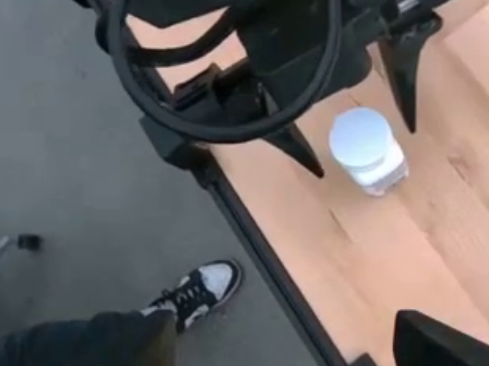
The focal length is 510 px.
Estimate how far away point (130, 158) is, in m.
1.482
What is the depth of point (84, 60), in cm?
156.8
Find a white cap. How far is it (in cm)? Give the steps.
Position in the image: (360, 133)
Endpoints: (330, 138), (391, 138)
Span in the image = 391 - 330 = 61 px
True span: about 3.8 cm
Distance = focal length * true span / span in the image = 510 * 3.8 / 61 = 31.8 cm
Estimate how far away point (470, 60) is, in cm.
37.9
